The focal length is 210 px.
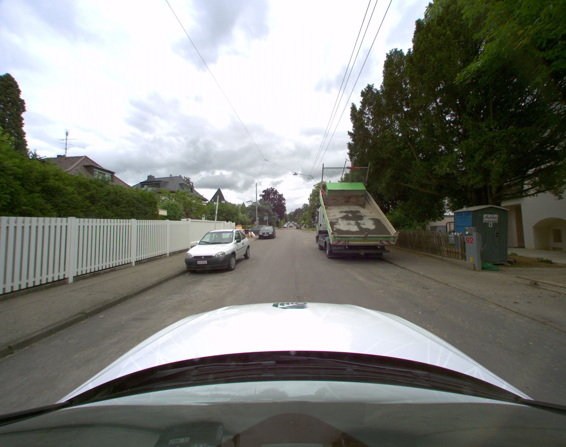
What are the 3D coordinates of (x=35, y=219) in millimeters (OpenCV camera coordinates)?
(-5615, -69, 4733)

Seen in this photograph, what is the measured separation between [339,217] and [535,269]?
6538 millimetres

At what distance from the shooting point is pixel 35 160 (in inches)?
198

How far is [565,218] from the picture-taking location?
10586 millimetres

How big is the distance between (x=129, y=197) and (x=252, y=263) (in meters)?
5.46

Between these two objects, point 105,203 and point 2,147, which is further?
point 105,203

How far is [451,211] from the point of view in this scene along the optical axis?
9.36m

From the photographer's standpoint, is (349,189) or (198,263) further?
(349,189)

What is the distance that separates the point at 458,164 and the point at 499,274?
13.0 feet

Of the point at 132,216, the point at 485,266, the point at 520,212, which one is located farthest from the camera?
the point at 520,212

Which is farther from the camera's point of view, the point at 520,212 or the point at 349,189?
the point at 520,212

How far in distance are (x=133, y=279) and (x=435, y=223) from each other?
75.8ft

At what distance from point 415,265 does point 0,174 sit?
1091cm

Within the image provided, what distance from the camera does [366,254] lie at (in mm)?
9600

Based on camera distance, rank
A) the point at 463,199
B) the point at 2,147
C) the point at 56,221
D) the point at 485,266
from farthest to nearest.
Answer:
the point at 463,199 > the point at 485,266 > the point at 56,221 > the point at 2,147

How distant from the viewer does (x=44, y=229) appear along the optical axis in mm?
4907

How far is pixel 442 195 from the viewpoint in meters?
9.73

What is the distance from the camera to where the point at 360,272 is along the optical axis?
651 cm

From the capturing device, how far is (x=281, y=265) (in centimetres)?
773

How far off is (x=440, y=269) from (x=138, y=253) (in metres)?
10.6

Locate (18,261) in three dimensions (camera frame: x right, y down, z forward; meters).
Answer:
(-5.62, 0.81, 4.44)

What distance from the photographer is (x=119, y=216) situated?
7.69 metres

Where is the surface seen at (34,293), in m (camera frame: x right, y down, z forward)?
(-5.54, 1.53, 4.65)
